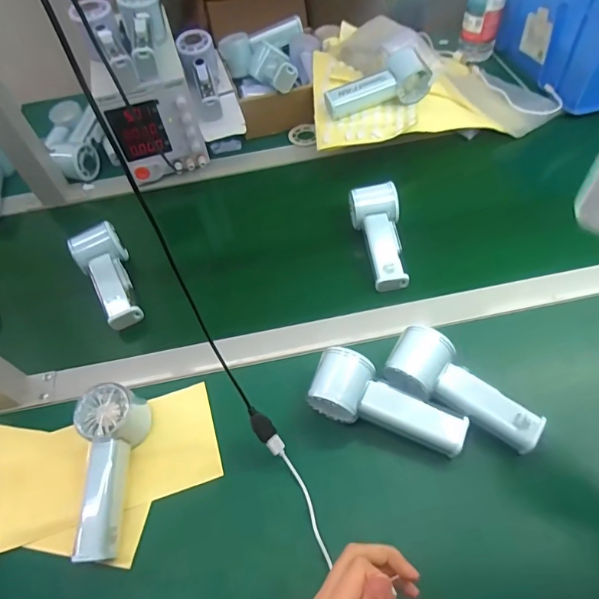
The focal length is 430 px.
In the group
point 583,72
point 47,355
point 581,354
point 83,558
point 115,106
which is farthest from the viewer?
point 47,355

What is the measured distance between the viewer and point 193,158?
68.5 centimetres

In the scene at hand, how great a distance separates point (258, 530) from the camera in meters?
0.409

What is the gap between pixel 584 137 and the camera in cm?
72.7

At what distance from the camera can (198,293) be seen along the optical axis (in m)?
0.841

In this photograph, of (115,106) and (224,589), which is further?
(115,106)

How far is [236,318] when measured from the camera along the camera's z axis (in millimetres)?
890

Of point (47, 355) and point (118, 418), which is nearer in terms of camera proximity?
point (118, 418)

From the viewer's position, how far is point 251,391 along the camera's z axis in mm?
451

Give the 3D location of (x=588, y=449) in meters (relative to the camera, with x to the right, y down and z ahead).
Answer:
(0.321, 0.166, 0.480)

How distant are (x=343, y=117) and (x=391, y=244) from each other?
9.59 inches

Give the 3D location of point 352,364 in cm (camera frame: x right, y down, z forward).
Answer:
(5.2, 6.4, 42.5)

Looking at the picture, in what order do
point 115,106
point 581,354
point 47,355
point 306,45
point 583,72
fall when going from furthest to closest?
point 47,355 → point 306,45 → point 583,72 → point 115,106 → point 581,354

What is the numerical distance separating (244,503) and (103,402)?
6.67 inches

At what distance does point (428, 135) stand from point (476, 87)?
0.229 m

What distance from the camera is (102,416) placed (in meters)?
0.415

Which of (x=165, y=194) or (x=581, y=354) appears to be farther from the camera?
(x=165, y=194)

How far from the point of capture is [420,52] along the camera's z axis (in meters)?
0.666

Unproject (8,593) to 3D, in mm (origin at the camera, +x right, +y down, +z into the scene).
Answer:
(-257, 259, 381)

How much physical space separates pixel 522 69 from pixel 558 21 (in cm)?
12.8

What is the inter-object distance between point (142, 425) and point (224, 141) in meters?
0.491

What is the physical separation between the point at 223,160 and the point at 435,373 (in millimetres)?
492

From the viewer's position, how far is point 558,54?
0.708 m
